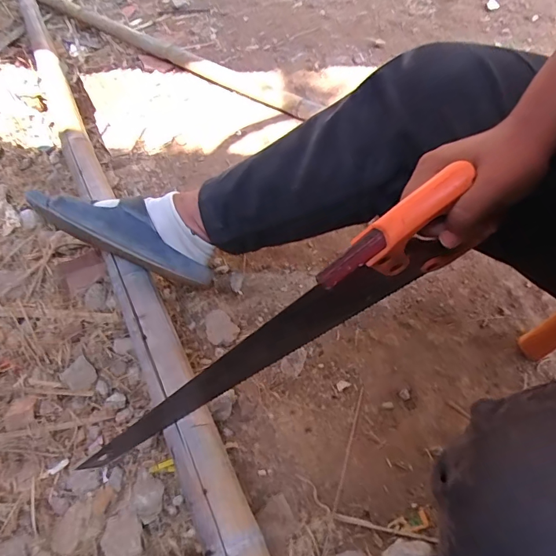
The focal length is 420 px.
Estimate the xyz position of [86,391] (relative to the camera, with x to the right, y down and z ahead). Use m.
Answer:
(-0.289, 0.171, 0.638)

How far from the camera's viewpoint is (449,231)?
0.334 meters

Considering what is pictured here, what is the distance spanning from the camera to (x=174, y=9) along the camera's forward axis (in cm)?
154.2

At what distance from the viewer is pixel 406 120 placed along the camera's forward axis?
44.1 centimetres

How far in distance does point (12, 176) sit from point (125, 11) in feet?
3.214

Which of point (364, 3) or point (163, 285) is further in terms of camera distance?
point (364, 3)

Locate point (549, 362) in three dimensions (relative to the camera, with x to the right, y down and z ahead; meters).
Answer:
(0.410, 0.127, 0.637)

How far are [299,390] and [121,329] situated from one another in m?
0.303

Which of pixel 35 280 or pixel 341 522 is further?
pixel 35 280

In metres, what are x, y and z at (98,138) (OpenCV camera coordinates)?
(-0.436, -0.341, 1.028)

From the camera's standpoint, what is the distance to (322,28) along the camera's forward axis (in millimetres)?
1317

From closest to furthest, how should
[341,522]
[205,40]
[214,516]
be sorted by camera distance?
1. [214,516]
2. [341,522]
3. [205,40]

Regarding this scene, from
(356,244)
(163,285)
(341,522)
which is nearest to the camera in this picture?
(356,244)

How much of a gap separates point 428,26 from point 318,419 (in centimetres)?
124.7

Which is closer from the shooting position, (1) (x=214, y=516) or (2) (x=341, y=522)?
(1) (x=214, y=516)

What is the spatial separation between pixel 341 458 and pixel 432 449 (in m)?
0.124

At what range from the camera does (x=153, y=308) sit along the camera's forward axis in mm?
604

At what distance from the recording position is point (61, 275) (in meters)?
0.745

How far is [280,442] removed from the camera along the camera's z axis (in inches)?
23.52

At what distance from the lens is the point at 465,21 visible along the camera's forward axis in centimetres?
129.4

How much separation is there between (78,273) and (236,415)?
1.246ft

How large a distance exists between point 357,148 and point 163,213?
11.59 inches

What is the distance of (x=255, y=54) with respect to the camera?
1262 mm
